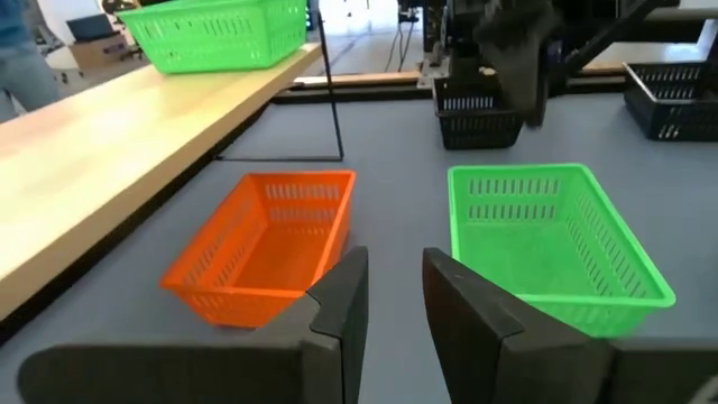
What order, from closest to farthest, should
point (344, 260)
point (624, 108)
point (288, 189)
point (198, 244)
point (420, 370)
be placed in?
point (344, 260)
point (420, 370)
point (198, 244)
point (288, 189)
point (624, 108)

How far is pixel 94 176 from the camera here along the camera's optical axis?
0.182 m

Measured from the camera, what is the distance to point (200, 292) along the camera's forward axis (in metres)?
0.236

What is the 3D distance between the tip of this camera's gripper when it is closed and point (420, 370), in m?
0.150

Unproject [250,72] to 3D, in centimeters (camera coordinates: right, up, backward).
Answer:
(-10.0, 12.0, -32.5)

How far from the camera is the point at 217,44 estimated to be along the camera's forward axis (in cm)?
32.0

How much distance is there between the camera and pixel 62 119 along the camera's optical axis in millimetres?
271

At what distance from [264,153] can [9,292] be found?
0.428 metres

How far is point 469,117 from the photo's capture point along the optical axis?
0.439 m

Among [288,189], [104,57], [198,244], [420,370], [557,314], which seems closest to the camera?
[557,314]

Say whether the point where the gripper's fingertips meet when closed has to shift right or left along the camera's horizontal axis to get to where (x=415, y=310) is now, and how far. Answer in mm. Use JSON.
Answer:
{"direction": "right", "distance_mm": 30}

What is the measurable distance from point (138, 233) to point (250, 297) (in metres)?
0.252

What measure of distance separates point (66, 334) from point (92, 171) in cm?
19.0

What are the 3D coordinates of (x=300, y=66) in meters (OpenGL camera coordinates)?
(-0.060, 0.134, -0.350)

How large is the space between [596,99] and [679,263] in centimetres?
36.7

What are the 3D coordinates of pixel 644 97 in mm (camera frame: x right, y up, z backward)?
(347, 133, -440)

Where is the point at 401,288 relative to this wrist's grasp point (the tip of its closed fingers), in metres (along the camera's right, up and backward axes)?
(0.021, -0.047, -0.180)

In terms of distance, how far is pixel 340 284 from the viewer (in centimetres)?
8.1

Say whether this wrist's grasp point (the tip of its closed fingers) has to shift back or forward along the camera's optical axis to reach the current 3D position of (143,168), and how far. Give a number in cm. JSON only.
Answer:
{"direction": "forward", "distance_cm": 7.4}

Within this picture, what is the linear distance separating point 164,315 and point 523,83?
349 millimetres

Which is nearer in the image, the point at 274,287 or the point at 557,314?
the point at 557,314

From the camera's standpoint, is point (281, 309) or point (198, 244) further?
point (198, 244)

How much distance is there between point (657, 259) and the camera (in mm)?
281

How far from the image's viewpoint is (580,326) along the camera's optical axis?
8.25 inches

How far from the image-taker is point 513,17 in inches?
11.38

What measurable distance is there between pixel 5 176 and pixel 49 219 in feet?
0.254

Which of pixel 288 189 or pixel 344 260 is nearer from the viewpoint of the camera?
pixel 344 260
